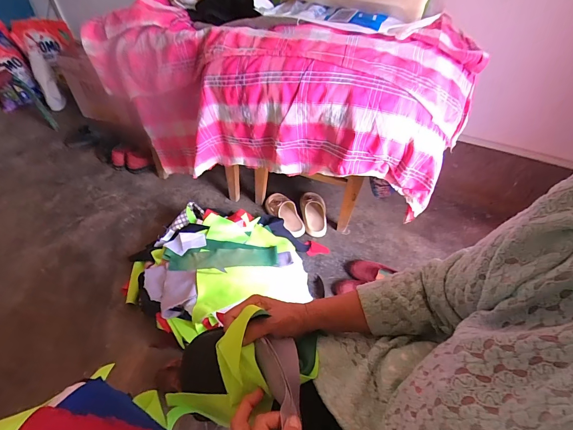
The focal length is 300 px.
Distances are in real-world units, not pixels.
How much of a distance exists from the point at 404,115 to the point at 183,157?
2.522 feet

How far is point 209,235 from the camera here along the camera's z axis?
963 millimetres

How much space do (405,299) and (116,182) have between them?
1.25 m

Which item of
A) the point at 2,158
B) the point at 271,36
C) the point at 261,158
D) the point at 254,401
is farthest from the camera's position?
the point at 2,158

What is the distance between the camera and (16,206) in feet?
3.64

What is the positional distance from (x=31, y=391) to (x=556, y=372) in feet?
3.40

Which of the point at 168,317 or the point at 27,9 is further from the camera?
the point at 27,9

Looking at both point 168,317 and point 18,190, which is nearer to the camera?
point 168,317

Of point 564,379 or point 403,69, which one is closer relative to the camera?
point 564,379

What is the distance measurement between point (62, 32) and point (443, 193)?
1.97 m

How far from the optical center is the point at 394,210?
1.25 meters

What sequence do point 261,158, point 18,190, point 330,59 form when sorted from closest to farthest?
point 330,59 < point 261,158 < point 18,190

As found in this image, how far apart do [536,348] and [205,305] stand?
2.438 feet

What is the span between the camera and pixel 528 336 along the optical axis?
201 millimetres

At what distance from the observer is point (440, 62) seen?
0.75m

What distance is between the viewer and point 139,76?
0.94 m

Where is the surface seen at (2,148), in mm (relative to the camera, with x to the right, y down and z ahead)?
(-1280, -300, 1340)

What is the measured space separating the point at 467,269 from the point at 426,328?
0.445 ft

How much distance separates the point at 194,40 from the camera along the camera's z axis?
0.82m

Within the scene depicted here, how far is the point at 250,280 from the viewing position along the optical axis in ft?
2.85

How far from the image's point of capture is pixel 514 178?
1.20 m

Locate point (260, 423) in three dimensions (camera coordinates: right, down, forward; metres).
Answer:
(-0.027, 0.220, 0.314)

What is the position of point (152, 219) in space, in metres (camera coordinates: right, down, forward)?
(-0.505, 0.017, 1.126)
